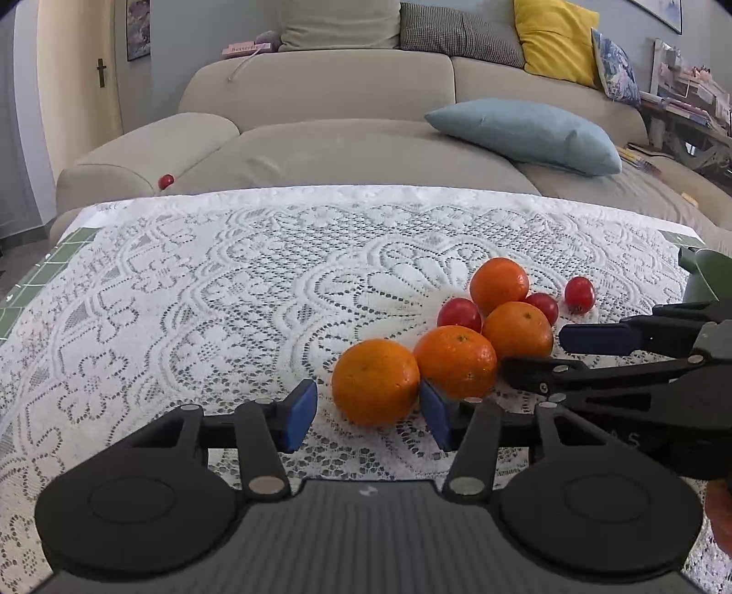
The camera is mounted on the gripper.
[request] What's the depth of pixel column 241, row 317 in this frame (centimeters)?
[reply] 24.0 centimeters
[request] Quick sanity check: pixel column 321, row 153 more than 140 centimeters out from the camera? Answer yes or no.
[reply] no
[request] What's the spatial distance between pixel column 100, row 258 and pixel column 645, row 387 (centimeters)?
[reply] 47.7 centimeters
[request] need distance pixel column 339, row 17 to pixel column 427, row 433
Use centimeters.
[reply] 131.1 centimeters
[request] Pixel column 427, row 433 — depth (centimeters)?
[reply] 17.0 centimeters
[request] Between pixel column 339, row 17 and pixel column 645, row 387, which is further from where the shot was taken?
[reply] pixel column 339, row 17
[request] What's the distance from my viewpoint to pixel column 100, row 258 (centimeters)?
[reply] 31.1 centimeters
